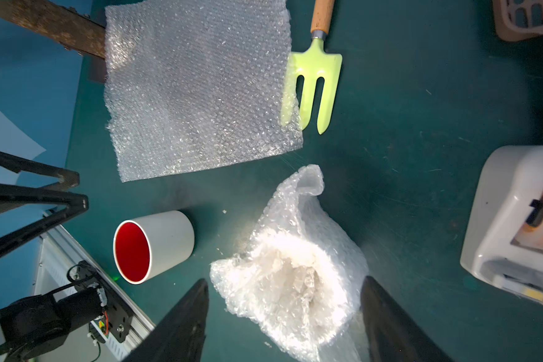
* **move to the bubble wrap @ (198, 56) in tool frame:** Left 13.7 cm; up 10.4 cm; forward 32.9 cm
